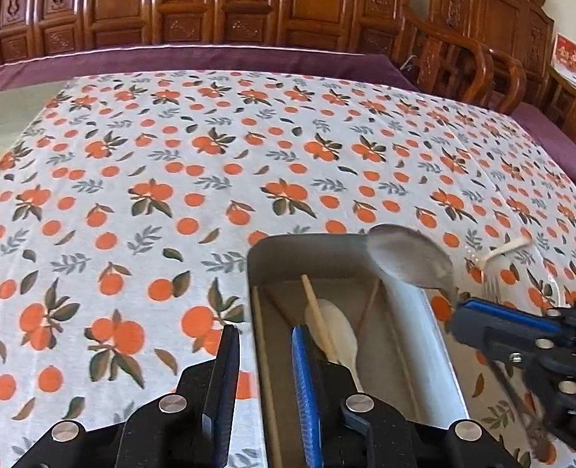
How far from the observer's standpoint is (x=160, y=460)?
0.056m

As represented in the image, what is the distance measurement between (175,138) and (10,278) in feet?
0.860

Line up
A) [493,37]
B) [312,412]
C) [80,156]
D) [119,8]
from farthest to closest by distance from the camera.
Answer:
1. [493,37]
2. [119,8]
3. [80,156]
4. [312,412]

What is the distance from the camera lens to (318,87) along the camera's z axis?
0.601m

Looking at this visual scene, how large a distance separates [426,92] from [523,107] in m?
0.571

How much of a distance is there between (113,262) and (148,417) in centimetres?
23.9

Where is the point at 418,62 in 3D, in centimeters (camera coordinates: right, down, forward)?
(44.8, -58.3, 104.9)

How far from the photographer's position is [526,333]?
4.88 inches

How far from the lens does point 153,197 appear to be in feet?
1.119

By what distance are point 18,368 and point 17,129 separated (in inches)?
15.84

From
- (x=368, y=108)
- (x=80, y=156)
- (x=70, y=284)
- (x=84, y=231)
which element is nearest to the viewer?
(x=70, y=284)

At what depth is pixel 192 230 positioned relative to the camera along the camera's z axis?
0.317 meters

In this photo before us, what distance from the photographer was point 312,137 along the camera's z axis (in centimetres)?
46.5

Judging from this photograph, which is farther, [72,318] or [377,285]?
[377,285]

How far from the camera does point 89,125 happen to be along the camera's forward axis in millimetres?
432

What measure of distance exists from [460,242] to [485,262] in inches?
1.44

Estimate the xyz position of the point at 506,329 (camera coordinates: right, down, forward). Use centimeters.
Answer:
(9.7, 4.1, 13.2)

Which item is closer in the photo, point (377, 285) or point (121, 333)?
point (121, 333)

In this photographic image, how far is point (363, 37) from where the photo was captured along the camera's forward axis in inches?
45.68

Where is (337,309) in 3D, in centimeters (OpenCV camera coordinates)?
(3.7, 5.7, 26.1)

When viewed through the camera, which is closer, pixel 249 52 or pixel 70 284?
pixel 70 284

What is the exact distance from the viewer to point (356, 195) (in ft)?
1.273

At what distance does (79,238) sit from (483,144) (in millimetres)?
639
